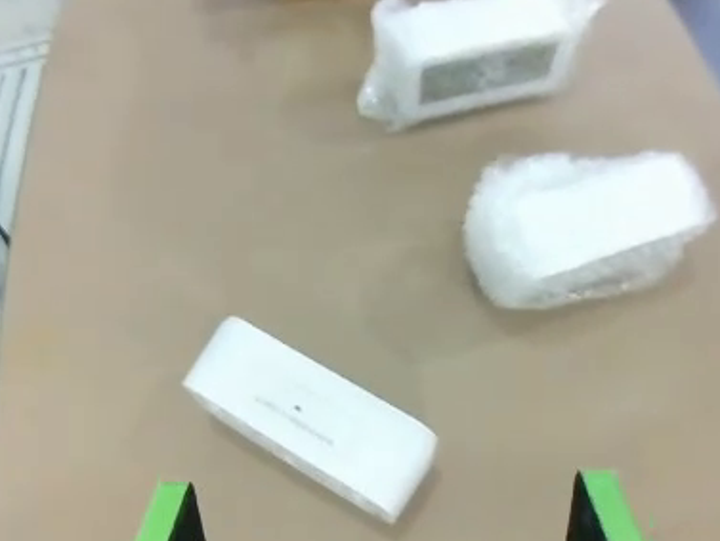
The actual distance between the surface at (283, 413) and the bare white clock at pixel (310, 417) is close to 14 mm.
Measured from the camera, the surface at (652, 186) is 392 mm away.
Of the surface at (232, 331) and the surface at (528, 316), the camera is closer to the surface at (232, 331).
The estimated depth of the bare white clock at pixel (310, 417) from the camera is 344 mm.
Comparing how far the surface at (0, 75) and the surface at (283, 413) are from the camera, the farther is the surface at (0, 75).
Behind the surface at (33, 536), at a greater camera distance, sits the surface at (33, 259), by 101 mm.
The real-world distance between the surface at (652, 186) and the surface at (528, 316) is approximately 118 mm.
